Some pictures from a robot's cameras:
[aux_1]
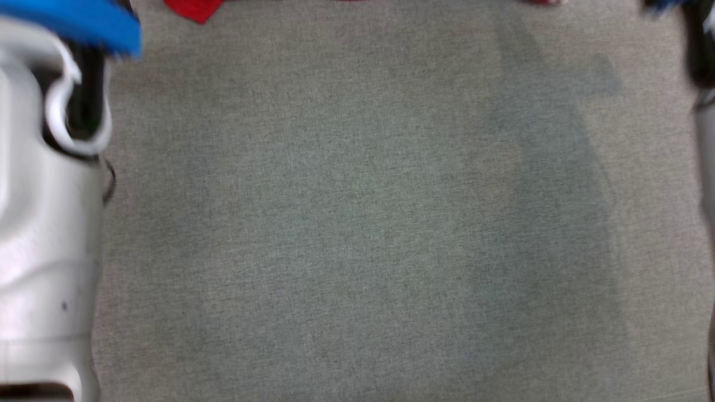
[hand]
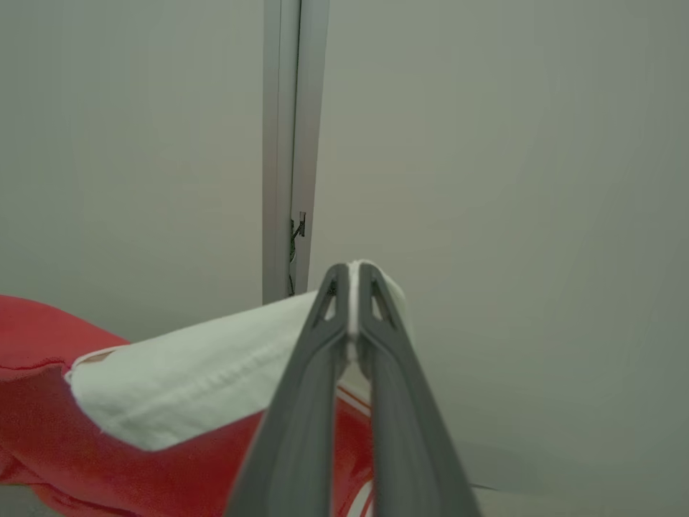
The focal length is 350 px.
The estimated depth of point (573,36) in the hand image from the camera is 13 inches.
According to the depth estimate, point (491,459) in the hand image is 22 inches from the camera.
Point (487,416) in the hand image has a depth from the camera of 21 inches.
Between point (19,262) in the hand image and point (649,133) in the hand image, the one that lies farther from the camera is point (19,262) in the hand image.
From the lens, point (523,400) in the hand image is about 20 inches away.
